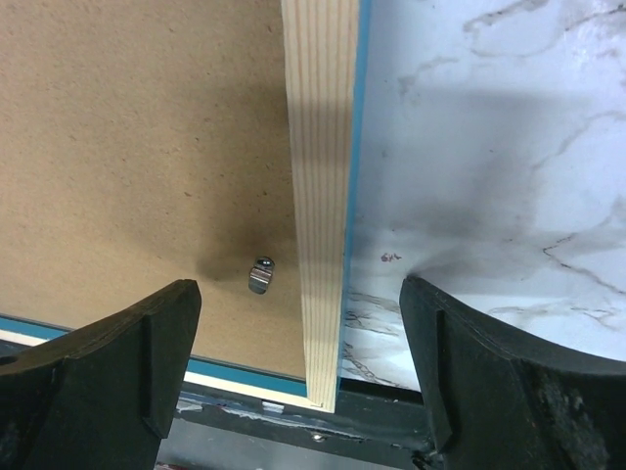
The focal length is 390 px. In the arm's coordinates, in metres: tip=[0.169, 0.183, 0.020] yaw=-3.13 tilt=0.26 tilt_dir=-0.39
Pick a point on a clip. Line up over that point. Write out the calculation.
Clip: at (260, 275)
Where the gripper would land: (303, 278)
Gap right in the image ≈ -0.017 m
Gap up in the image ≈ 0.001 m
Image right, in the arm's axes = (cos(yaw), sin(yaw)) = (cos(-3.13), sin(-3.13)) = (-1.000, -0.012)
Image up, in the arm's axes = (-sin(yaw), cos(yaw)) = (0.012, -1.000)
Move = gap right × image right + gap up × image up = -0.017 × (-1.000, -0.012) + 0.001 × (0.012, -1.000) = (0.017, -0.001) m
Target = tip + move = (0.169, 0.183) + (0.017, -0.001) = (0.186, 0.182) m
Distance to move = √(0.017² + (-0.001)²) = 0.017 m
Lined up before the move (within 0.02 m)? 0.017 < 0.02, so yes
